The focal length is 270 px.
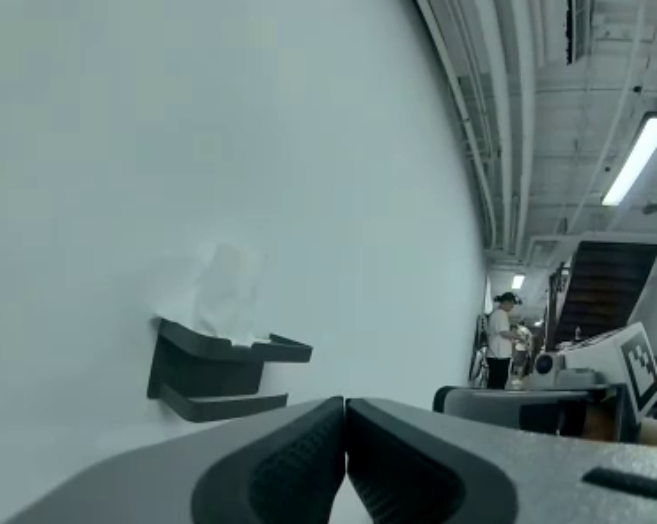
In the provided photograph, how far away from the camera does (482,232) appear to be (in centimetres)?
311.3

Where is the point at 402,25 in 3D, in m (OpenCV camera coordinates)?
(0.302, -0.995, 0.889)

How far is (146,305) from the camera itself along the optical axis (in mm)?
252

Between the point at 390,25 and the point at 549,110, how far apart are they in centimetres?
169.8

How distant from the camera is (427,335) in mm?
1168

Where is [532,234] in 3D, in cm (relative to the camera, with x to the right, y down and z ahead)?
(295.0, -42.0, 330.3)

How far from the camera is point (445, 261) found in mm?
1393

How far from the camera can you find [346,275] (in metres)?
0.575

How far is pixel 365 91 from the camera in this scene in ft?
2.065

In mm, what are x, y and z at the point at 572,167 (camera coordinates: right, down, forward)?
(2338, -938, 1949)

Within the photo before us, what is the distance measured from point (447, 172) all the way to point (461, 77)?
615 millimetres

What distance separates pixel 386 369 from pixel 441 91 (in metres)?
1.556

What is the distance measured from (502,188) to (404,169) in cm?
196.7

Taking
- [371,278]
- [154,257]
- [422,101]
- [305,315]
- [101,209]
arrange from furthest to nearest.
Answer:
[422,101] → [371,278] → [305,315] → [154,257] → [101,209]

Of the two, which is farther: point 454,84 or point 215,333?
point 454,84

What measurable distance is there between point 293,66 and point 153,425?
1.896 feet

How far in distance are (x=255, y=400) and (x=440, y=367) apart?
58.55 inches

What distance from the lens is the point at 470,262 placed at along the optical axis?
229.9 cm

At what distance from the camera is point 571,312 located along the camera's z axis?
3.360m

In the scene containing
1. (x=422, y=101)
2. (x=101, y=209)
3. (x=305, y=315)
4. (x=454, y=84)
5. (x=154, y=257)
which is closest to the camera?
(x=101, y=209)

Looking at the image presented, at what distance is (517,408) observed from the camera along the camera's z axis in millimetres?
131

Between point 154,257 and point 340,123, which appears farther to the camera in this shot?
point 340,123

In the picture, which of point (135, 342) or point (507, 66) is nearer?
point (135, 342)
